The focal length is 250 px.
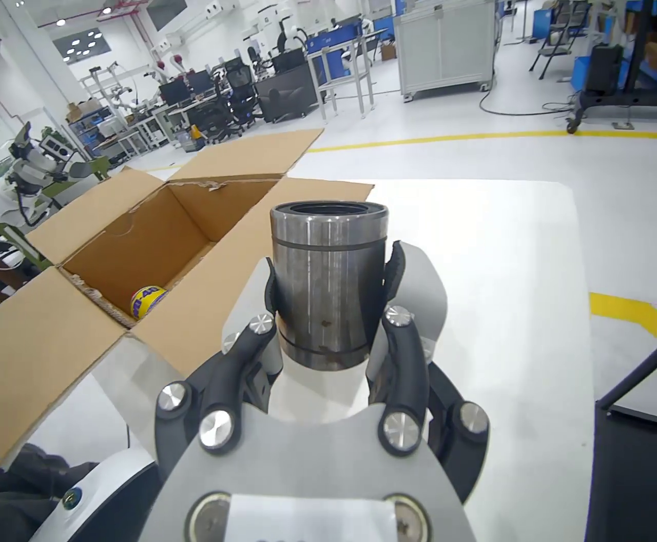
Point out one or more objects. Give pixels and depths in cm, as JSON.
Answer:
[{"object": "steel cylinder", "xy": [328, 276], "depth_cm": 9.6}]

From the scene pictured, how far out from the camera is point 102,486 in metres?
0.482

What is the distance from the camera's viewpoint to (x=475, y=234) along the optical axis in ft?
1.168

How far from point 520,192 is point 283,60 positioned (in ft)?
15.231

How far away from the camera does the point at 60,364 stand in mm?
184

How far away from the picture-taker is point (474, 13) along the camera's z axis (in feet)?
6.987

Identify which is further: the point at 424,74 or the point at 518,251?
the point at 424,74

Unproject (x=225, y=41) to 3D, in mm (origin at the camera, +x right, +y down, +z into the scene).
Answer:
(-1949, -4597, 4769)

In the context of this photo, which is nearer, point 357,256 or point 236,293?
point 357,256

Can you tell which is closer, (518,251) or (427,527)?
(427,527)

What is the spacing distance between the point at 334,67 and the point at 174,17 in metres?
4.694

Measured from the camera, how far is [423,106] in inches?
106.73

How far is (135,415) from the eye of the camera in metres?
0.322

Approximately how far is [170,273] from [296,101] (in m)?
4.256

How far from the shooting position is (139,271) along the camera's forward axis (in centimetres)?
44.1

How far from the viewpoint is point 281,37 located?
141.64 inches

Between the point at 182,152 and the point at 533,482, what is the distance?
5767 millimetres

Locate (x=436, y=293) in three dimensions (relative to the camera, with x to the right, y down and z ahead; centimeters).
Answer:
(4.3, 1.1, 9.0)
